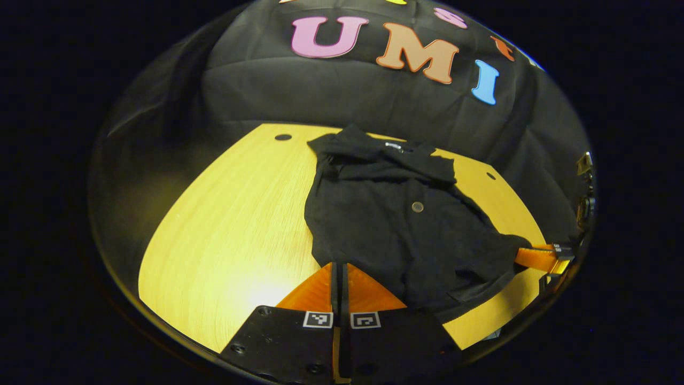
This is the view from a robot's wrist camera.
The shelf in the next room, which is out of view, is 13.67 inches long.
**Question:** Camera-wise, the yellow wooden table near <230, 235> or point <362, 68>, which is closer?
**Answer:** the yellow wooden table near <230, 235>

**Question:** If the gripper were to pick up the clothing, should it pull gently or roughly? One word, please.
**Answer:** Gently

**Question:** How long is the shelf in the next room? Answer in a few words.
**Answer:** 13.67 inches

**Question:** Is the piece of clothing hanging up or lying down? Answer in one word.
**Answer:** Lying

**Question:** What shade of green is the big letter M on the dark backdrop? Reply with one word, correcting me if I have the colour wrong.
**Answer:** Orange

